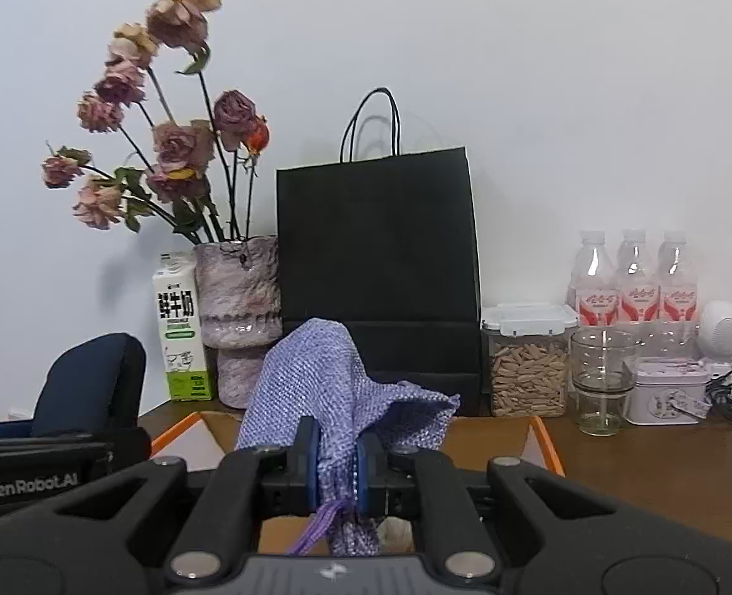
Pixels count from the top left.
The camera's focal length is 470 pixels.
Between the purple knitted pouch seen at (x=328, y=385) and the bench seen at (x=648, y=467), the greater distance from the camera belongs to the bench.
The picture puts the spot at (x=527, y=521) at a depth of 0.066 metres.
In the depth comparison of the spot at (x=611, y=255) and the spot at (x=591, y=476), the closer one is the spot at (x=591, y=476).
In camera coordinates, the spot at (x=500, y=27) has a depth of 0.572 metres.
